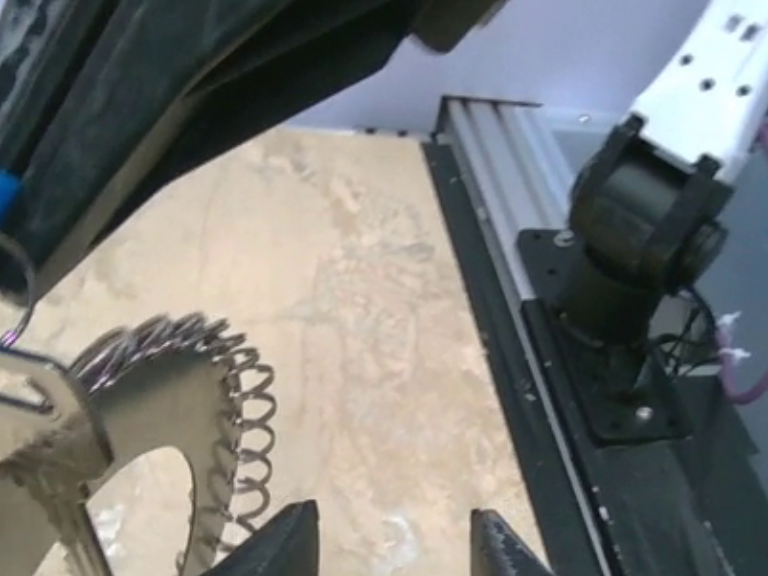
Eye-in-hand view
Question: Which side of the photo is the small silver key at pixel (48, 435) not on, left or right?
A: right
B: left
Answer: A

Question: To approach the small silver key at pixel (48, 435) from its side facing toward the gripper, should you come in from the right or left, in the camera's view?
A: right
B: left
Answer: A

